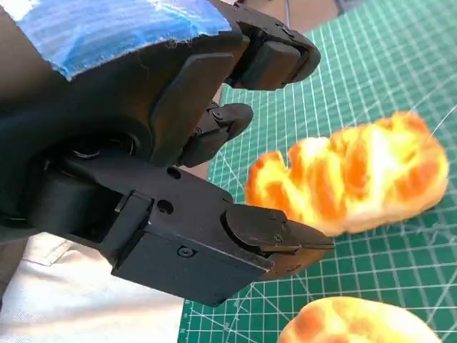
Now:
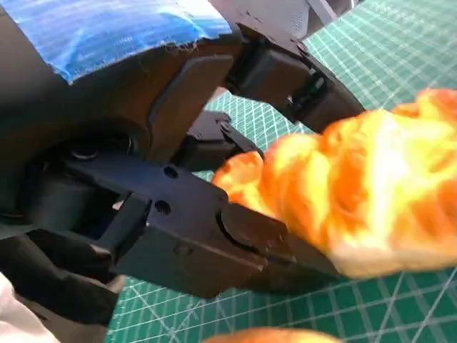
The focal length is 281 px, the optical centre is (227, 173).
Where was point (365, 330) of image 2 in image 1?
[425, 305]
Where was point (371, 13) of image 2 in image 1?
out of view
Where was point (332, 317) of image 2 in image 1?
[396, 292]
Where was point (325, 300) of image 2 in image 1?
[391, 278]
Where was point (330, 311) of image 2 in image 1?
[394, 287]
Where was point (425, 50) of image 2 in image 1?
out of view
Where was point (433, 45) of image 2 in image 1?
out of view
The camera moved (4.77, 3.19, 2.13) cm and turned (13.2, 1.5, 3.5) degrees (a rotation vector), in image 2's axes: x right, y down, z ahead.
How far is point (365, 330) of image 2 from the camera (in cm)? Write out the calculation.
Match in image 1: (425, 305)
Lens distortion: small
Corrected for the turn = (425, 305) rotated by (-13.2, -1.5, -3.5) degrees = (453, 377)
Parallax in x = 453 - 365 = 88 px
Pixels from centre = 453 - 227 = 226 px
Depth = (focal length × move right - pixels from centre × move ahead) / parallax = (281 × 4.77 - 226 × 2.13) / 88 = (1340.37 - 481.38) / 88 = 858.99 / 88 = 9.8 cm
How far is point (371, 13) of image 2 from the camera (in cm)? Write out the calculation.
Match in image 1: out of view, so can't triangulate
Estimated depth ≈ 25.6 cm
